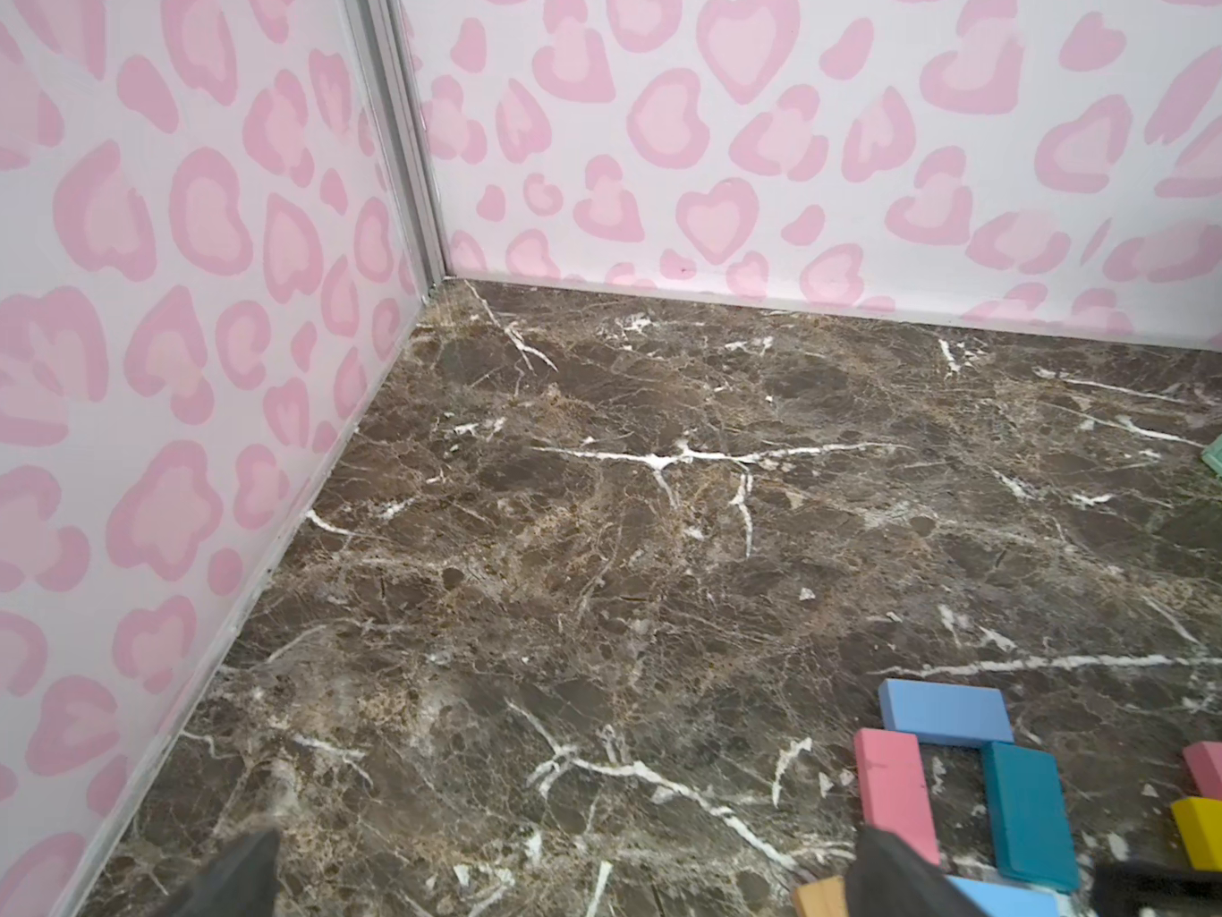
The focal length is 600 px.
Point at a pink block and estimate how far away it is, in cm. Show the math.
Position in the image: (887, 752)
Edge pixels: (862, 804), (927, 792)
Apparent size = sqrt((927 - 862)^2 + (804 - 792)^2) = 66 px
Physical size: about 3.4 cm
Distance from the camera = focal length * physical size / apparent size = 600 * 3.4 / 66 = 30.9 cm
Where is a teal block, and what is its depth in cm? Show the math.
Position in the image: (1024, 789)
Edge pixels: (991, 823), (1065, 811)
Apparent size = sqrt((1065 - 991)^2 + (823 - 811)^2) = 75 px
Physical size: about 3.7 cm
Distance from the camera = focal length * physical size / apparent size = 600 * 3.7 / 75 = 29.6 cm
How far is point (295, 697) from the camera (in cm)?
37.9
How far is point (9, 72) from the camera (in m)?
0.278
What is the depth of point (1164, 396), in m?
0.464
